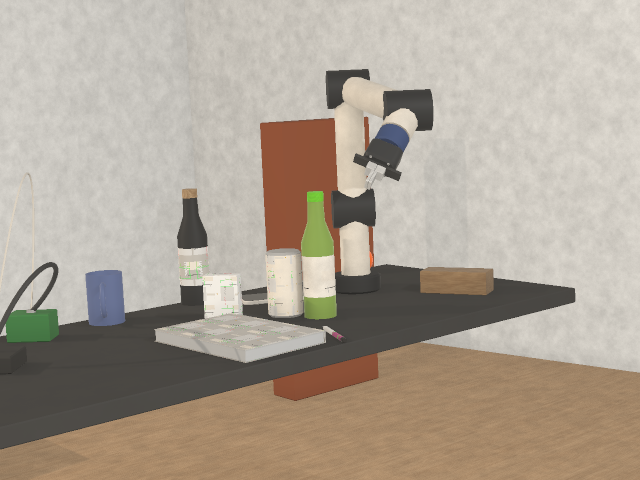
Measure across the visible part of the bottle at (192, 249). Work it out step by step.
True size: about 23.3 cm
Edge pixels: (189, 188), (196, 305)
Size in pixels = sqrt((196 - 189)^2 + (305 - 188)^2) = 117 px
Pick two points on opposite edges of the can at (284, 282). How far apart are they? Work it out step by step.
True size: about 6.3 cm
Edge pixels: (267, 284), (301, 282)
Size in pixels = sqrt((301 - 267)^2 + (284 - 282)^2) = 34 px
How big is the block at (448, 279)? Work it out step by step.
True size: about 14.5 cm
Edge pixels: (420, 279), (493, 281)
Size in pixels = sqrt((493 - 420)^2 + (281 - 279)^2) = 73 px
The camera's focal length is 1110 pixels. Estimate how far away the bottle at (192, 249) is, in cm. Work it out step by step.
Depth = focal length * true size / size in pixels = 1110 * 23.3 / 117 = 221.1 cm
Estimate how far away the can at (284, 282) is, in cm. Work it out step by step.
Depth = focal length * true size / size in pixels = 1110 * 6.3 / 34 = 205.7 cm
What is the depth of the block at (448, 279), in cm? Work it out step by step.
Depth = focal length * true size / size in pixels = 1110 * 14.5 / 73 = 220.5 cm
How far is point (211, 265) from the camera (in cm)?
583.8
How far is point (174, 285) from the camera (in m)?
5.765
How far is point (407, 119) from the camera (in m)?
2.026
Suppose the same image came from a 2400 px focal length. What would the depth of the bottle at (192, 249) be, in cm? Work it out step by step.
Depth = focal length * true size / size in pixels = 2400 * 23.3 / 117 = 477.9 cm
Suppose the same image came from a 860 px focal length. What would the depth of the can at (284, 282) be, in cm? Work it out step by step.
Depth = focal length * true size / size in pixels = 860 * 6.3 / 34 = 159.4 cm
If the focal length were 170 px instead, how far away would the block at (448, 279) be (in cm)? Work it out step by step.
Depth = focal length * true size / size in pixels = 170 * 14.5 / 73 = 33.8 cm
